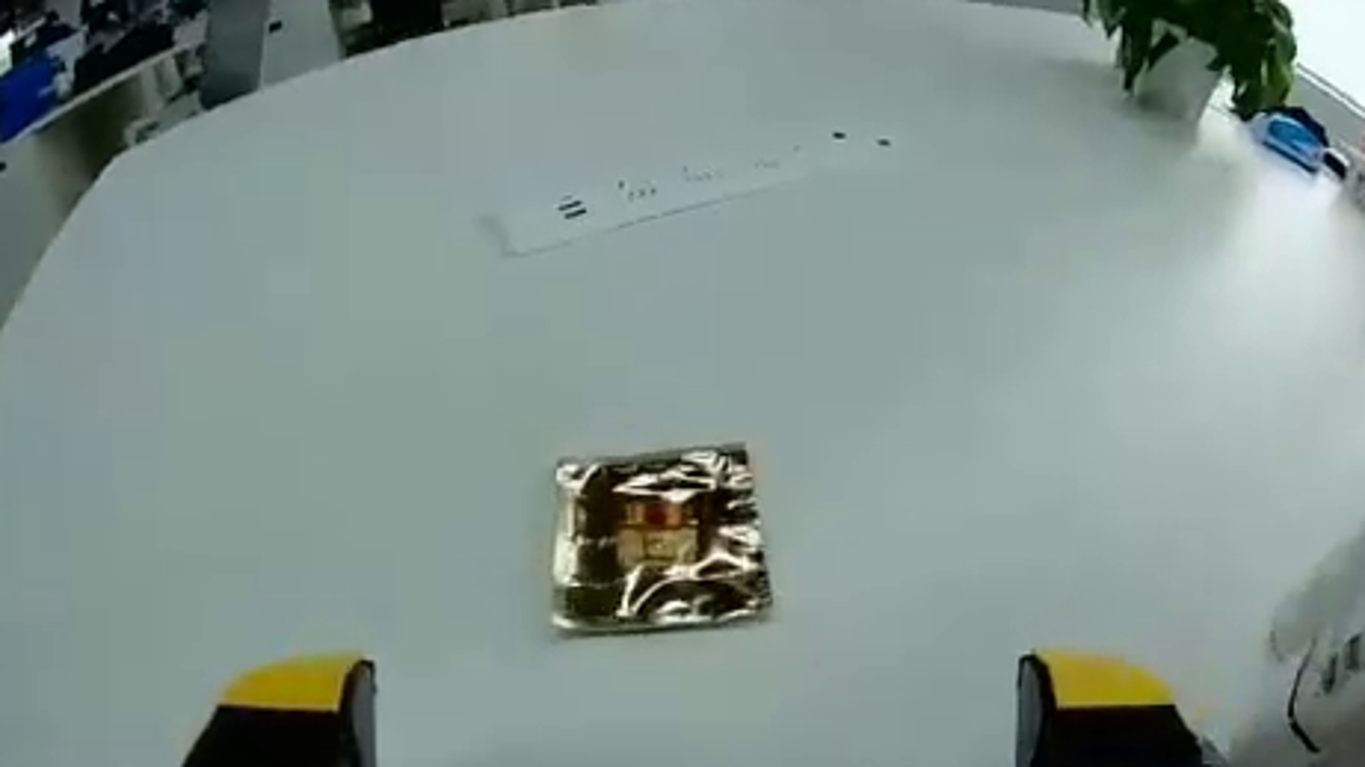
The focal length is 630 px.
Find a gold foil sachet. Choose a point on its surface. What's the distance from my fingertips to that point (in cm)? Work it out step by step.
Where the fingertips would meet: pixel (681, 623), depth ≈ 12.4 cm
Gold foil sachet: pixel (664, 540), depth ≈ 18.9 cm
Forward = object depth - fingertip depth = 18.9 - 12.4 = 6.5 cm
Right of the fingertips ≈ -0.6 cm
Down from the fingertips ≈ -0.2 cm
Distance = sqrt(forward^2 + right^2 + down^2) = sqrt(6.5^2 + (-0.6)^2 + (-0.2)^2) = 6.5 cm
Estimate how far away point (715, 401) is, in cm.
23.1
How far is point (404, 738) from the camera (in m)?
0.139
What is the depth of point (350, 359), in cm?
24.6
